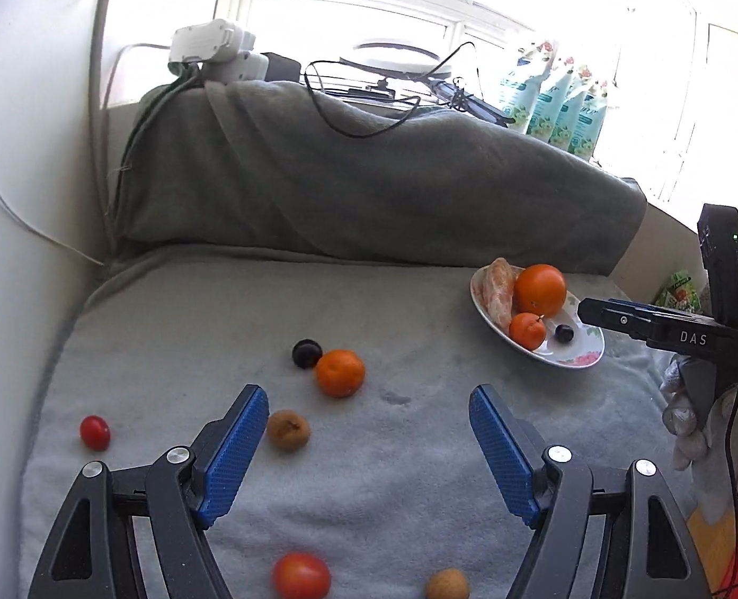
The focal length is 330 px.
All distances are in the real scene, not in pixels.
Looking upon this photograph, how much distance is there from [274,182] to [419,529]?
0.326 meters

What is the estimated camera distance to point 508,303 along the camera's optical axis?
324 millimetres

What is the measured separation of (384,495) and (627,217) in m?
0.590

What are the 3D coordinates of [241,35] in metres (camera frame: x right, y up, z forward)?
(-0.133, 0.277, 0.238)

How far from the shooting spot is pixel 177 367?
228 millimetres

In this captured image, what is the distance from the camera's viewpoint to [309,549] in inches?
5.69

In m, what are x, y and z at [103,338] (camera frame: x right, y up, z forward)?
(-0.244, -0.035, 0.224)

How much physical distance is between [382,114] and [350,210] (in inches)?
4.33

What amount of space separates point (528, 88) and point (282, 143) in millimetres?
464

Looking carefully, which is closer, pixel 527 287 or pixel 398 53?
pixel 527 287

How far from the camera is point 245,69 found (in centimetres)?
25.9

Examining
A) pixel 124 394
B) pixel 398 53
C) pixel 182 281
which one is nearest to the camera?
pixel 124 394

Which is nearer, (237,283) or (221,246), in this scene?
(237,283)

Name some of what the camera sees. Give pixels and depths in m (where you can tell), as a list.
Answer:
- mandarin (340, 372): 0.230 m
- dark fruit (564, 332): 0.328 m
- brown longan (289, 428): 0.191 m
- grey blanket (402, 480): 0.192 m
- small tomato (95, 431)
- dark plum (306, 352): 0.254 m

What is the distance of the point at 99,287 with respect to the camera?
10.31 inches

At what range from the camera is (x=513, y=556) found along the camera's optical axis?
5.79 inches

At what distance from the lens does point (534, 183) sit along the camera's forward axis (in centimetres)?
37.1

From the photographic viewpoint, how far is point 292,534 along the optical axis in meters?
0.149
